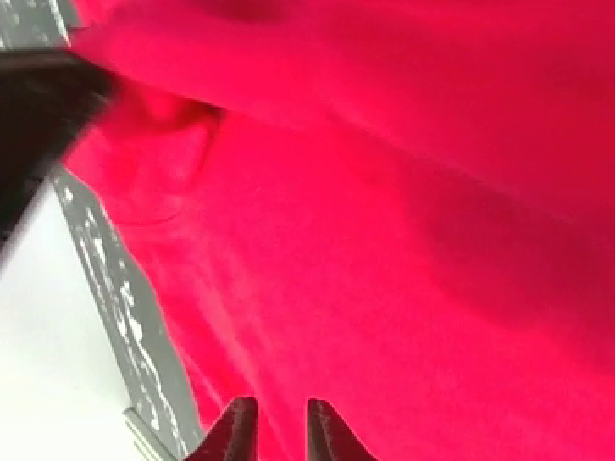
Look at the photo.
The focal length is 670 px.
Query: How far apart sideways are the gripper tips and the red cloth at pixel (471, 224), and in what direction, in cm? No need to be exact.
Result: 4cm right.
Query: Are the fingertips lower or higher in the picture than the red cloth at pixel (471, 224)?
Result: Lower.
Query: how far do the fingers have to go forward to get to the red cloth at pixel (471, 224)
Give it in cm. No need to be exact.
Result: Roughly 3cm.
